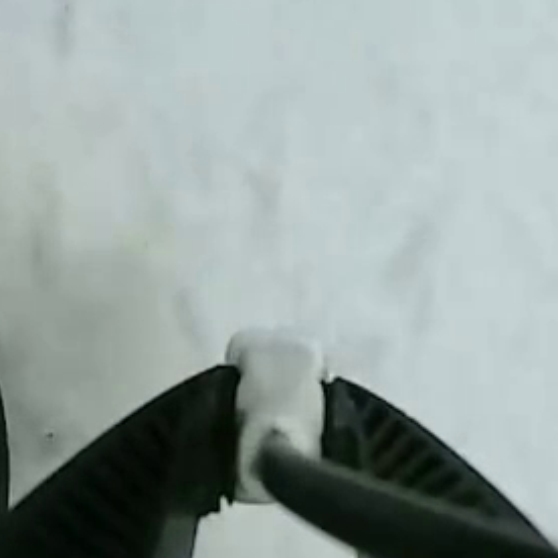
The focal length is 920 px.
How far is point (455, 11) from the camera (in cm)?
21.7
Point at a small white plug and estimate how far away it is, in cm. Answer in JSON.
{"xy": [271, 364], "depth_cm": 13.5}
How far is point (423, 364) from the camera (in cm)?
20.8
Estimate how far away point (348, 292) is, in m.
0.212
